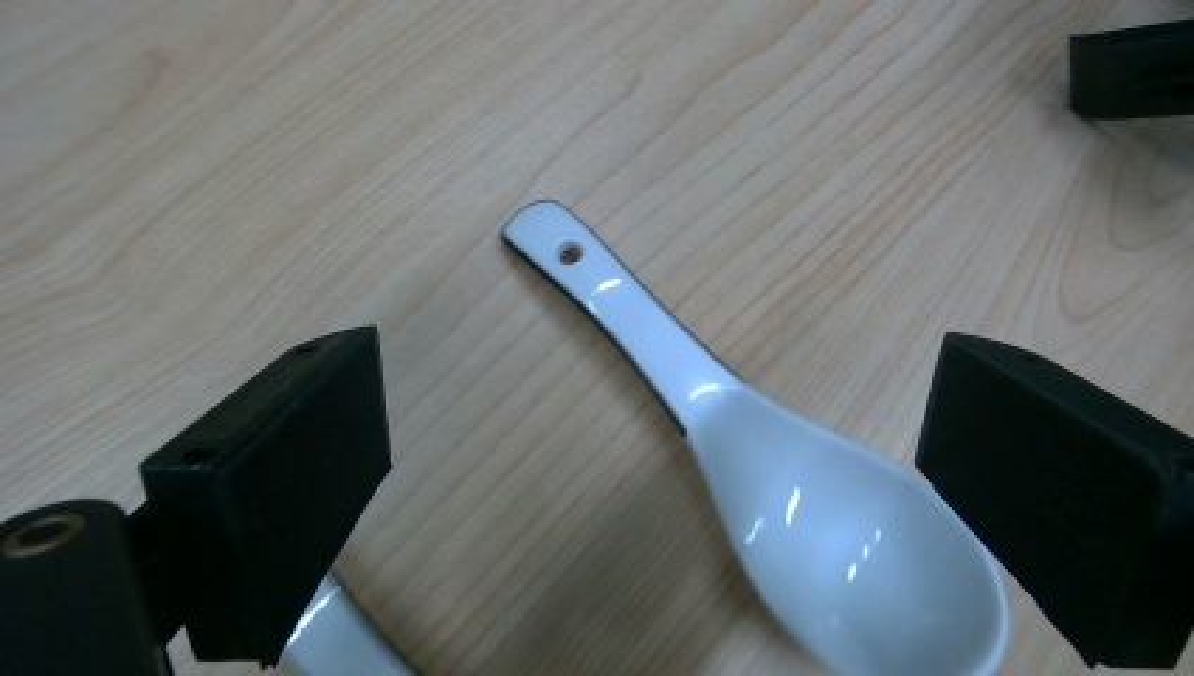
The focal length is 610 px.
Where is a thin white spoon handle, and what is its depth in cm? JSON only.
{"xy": [550, 235], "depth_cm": 14.7}
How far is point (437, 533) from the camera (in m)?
0.132
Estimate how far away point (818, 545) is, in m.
0.126
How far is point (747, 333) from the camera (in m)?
0.153
